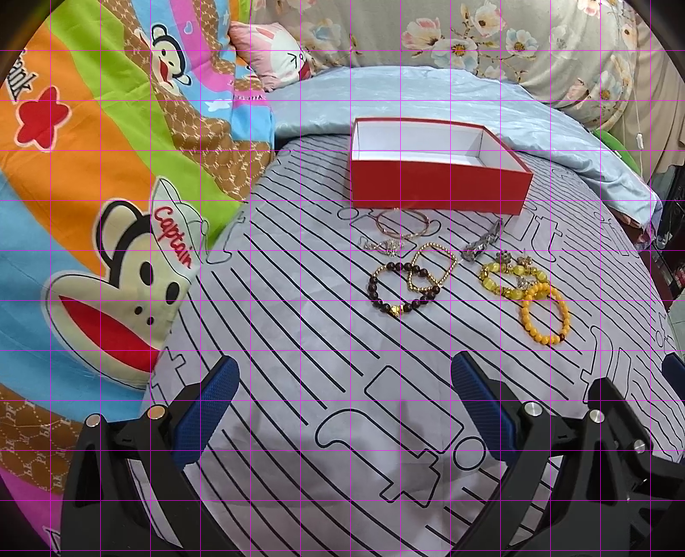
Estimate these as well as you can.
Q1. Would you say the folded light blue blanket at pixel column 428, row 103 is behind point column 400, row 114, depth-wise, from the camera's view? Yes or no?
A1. yes

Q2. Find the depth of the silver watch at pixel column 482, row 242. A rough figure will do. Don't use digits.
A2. twenty-five centimetres

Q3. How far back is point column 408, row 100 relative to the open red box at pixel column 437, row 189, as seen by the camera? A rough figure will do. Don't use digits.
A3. twenty-seven centimetres

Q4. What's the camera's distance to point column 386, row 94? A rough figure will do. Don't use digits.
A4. sixty centimetres

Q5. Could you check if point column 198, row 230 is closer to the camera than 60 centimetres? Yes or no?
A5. yes

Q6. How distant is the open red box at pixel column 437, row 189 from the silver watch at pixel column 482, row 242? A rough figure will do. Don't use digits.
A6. eight centimetres

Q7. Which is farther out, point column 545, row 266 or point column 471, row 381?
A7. point column 545, row 266

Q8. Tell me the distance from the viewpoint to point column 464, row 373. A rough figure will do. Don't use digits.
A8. ten centimetres

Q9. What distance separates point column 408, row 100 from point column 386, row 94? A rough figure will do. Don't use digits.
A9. nine centimetres

